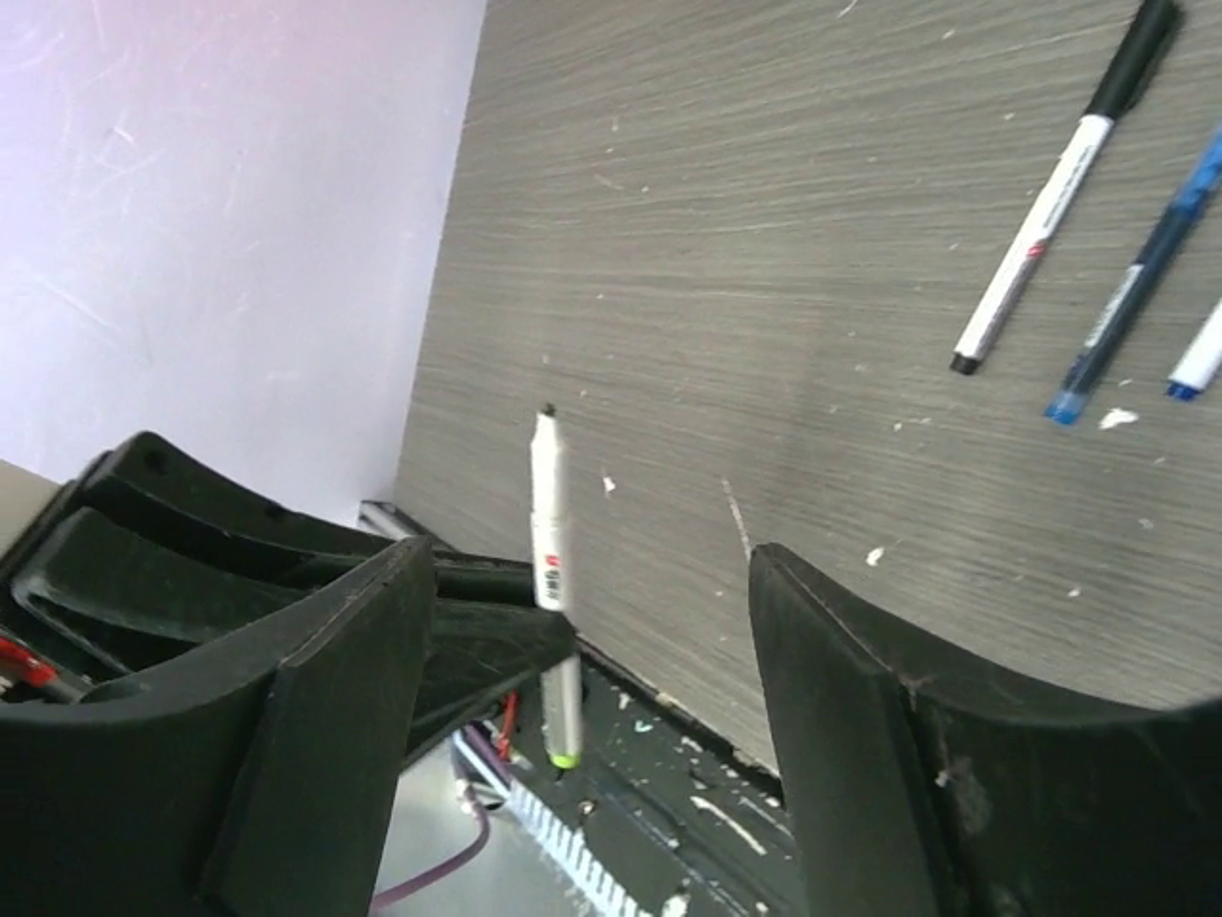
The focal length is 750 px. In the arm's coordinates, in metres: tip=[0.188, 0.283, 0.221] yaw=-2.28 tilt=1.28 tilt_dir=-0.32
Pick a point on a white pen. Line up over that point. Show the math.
White pen: at (548, 453)
Going straight down, the gripper lands at: (1039, 589)
Gap right in the image ~ -0.018 m
Gap up in the image ~ 0.025 m
Image right, in the arm's axes = (cos(yaw), sin(yaw)) = (cos(-2.28), sin(-2.28)) = (-0.651, -0.759)
Image up, in the arm's axes = (-sin(yaw), cos(yaw)) = (0.759, -0.651)
Move = gap right * image right + gap up * image up = -0.018 * (-0.651, -0.759) + 0.025 * (0.759, -0.651) = (0.031, -0.003) m
Goal = tip + move = (0.188, 0.283) + (0.031, -0.003) = (0.219, 0.280) m
Distance to move = sqrt(0.031**2 + (-0.003)**2) = 0.031 m
Lined up before the move (within 0.02 m)? 0.031 >= 0.02, so no
